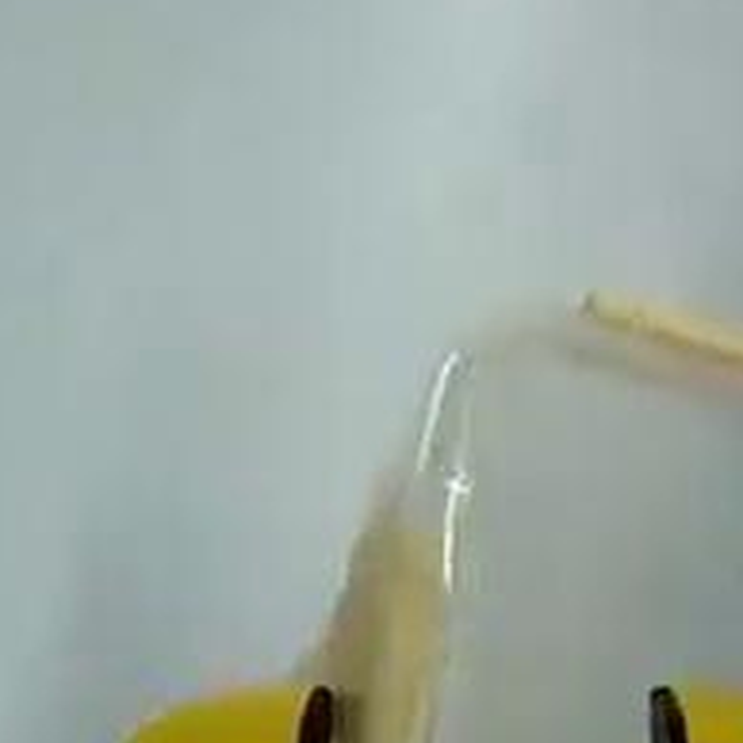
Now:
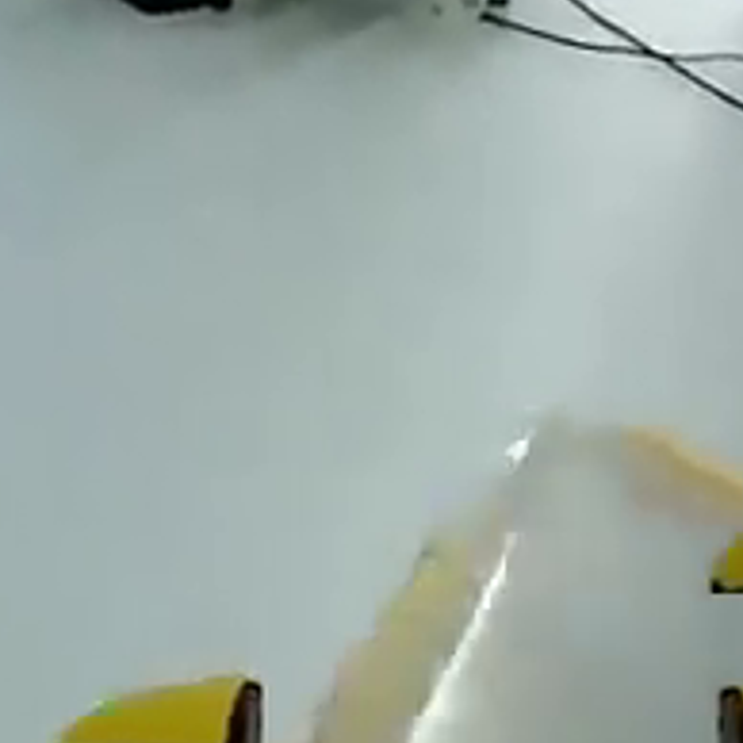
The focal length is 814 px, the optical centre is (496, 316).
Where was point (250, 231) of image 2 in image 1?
[100, 72]
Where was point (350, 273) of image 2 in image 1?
[226, 96]
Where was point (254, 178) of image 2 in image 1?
[95, 0]
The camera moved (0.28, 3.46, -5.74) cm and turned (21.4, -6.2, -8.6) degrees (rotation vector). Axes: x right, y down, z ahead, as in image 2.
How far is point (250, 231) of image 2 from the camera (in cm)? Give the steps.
In image 1: (100, 72)
Lens distortion: too large to triangulate
Depth ≈ 35.0 cm
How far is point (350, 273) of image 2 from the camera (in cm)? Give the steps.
In image 1: (226, 96)
Lens distortion: too large to triangulate
Depth ≈ 34.9 cm
